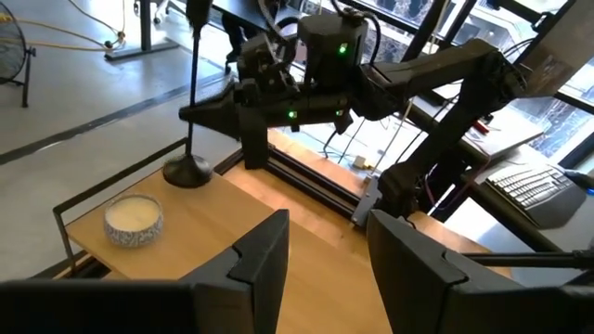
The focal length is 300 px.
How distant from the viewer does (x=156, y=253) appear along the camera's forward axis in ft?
1.157

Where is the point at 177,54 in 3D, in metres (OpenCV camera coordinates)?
(-1.172, -1.111, 2.866)

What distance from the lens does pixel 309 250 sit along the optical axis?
42.7 cm

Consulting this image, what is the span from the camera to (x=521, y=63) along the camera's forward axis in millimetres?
748

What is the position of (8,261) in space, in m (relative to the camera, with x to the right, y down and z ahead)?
(-1.126, 0.353, 1.153)

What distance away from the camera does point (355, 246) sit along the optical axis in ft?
2.146

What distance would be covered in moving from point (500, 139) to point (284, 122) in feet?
3.021

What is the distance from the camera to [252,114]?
1.050ft

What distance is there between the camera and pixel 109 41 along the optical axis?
8.474 feet

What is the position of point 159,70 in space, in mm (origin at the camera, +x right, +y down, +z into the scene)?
(-1205, -856, 2558)

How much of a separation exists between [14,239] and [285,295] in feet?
4.710

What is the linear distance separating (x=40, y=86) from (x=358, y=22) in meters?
2.411

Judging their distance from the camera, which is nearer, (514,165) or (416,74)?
(416,74)

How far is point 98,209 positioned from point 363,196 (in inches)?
21.43

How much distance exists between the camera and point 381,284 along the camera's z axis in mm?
91

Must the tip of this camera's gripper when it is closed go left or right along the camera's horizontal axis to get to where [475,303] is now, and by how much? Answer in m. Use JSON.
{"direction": "right", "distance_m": 0.019}

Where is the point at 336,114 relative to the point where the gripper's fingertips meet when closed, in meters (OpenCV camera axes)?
(0.037, -0.090, 0.276)

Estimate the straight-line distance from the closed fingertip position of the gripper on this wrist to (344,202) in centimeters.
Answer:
62.7

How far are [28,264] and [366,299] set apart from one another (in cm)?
139.6

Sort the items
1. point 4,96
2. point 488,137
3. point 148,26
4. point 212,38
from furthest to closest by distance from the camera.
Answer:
point 212,38 > point 148,26 > point 4,96 > point 488,137

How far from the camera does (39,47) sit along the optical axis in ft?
7.315

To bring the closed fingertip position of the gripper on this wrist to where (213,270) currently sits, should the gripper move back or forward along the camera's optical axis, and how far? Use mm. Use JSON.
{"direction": "back", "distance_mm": 47}

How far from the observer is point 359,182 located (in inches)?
31.61

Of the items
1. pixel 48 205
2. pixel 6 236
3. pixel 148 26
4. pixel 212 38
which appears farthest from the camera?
pixel 212 38

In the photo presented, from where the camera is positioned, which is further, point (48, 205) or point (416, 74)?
point (48, 205)

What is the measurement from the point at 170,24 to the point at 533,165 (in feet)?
11.635

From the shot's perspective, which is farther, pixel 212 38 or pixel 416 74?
pixel 212 38
